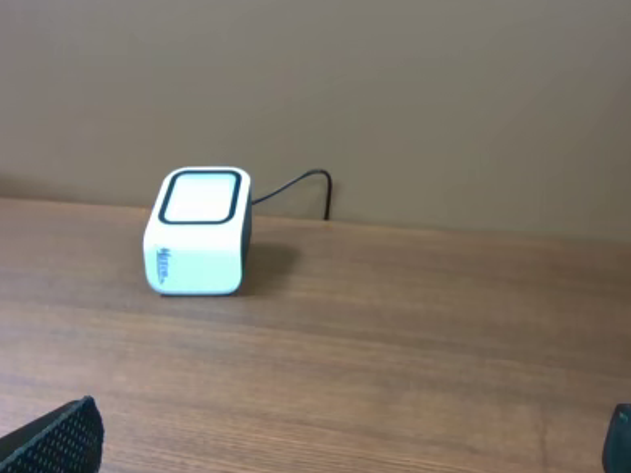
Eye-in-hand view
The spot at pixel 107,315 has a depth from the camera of 0.477 m.
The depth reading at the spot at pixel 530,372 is 0.388 m.
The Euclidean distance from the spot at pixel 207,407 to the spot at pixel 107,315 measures 0.161 m.
